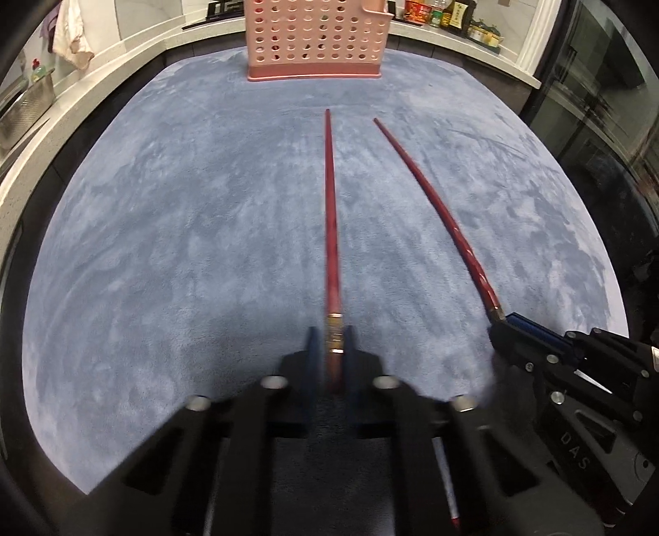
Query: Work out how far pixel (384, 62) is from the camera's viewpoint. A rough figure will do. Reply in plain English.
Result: I'd say 321 mm.
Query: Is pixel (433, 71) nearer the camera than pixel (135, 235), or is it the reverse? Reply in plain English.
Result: Pixel (135, 235) sits closer.
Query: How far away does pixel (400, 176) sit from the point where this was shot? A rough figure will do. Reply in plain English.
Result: 182 mm or so.
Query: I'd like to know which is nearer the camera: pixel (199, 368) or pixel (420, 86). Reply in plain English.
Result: Pixel (199, 368), by the look of it.
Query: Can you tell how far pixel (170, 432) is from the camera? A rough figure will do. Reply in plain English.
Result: Looks like 51 mm.
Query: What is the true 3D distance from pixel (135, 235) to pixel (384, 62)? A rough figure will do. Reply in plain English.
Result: I'd say 439 mm.
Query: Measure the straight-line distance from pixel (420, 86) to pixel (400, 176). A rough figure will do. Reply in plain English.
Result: 232 mm or so.
